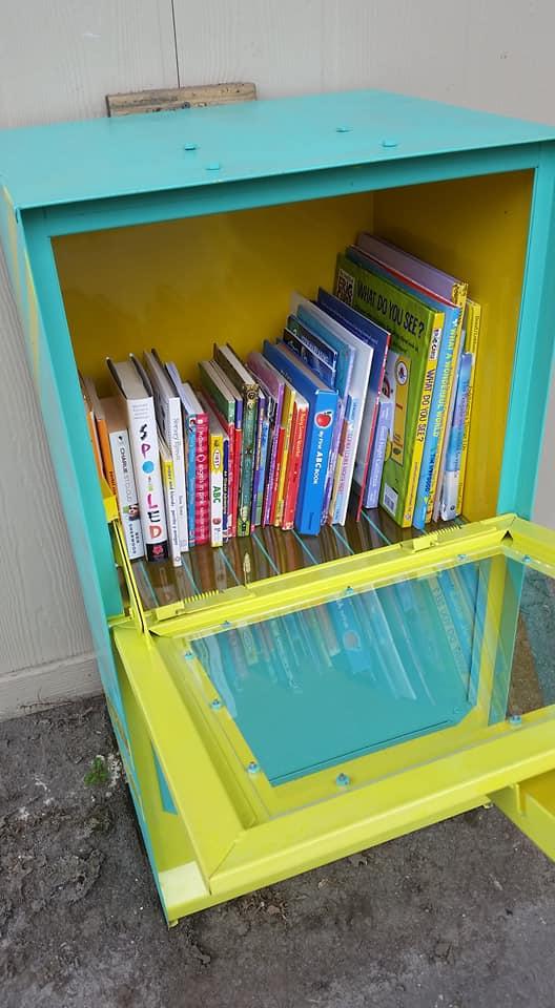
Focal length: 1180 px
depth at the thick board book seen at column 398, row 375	131 centimeters.
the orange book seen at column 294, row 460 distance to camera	133 centimeters.
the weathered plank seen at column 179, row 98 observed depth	132 centimeters.
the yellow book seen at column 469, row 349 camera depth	128 centimeters.
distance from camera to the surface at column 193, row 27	130 centimeters.
